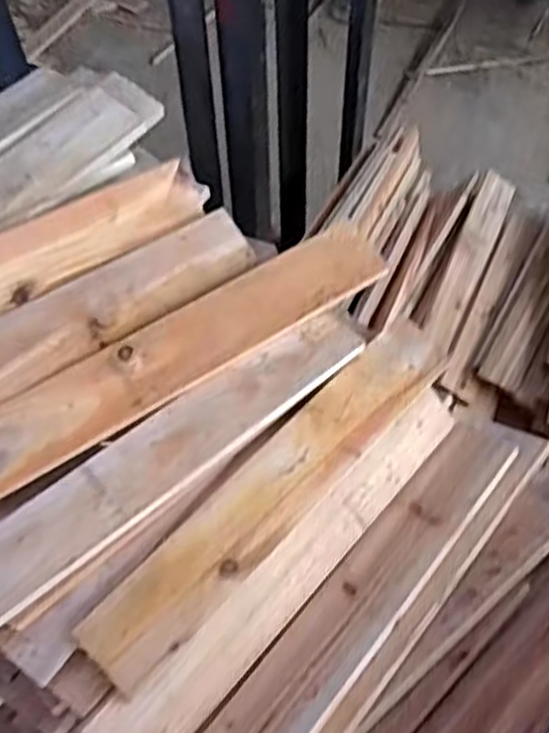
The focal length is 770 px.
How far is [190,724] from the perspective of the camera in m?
0.690

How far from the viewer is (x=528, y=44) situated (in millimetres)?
2453

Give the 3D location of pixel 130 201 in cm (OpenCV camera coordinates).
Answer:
(-16.0, -18.2, 85.8)

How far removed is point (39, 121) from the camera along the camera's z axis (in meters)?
0.841

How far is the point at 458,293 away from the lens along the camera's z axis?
1.421m

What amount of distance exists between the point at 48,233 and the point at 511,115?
5.786 ft

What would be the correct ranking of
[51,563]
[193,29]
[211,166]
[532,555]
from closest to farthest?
[51,563] < [532,555] < [193,29] < [211,166]

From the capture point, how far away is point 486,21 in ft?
8.198

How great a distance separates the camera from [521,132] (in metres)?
2.177

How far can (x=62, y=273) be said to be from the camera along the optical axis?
82.3 centimetres

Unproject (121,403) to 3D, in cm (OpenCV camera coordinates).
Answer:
(-15.5, 3.8, 77.8)

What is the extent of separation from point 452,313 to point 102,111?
0.764 m

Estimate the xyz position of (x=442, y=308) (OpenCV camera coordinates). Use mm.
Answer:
(305, -104, 1399)

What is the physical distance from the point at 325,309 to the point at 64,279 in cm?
28.6

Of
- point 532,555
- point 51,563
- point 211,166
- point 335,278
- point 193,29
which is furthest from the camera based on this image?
point 211,166

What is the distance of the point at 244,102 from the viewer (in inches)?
42.28

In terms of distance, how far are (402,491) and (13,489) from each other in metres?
0.404

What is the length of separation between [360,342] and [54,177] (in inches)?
14.71

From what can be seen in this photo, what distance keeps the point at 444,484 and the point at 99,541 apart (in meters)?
0.369

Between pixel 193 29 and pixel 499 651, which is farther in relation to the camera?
pixel 193 29

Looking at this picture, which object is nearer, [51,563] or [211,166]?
[51,563]

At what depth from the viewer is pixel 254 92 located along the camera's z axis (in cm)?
106.8

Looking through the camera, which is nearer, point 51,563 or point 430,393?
point 51,563
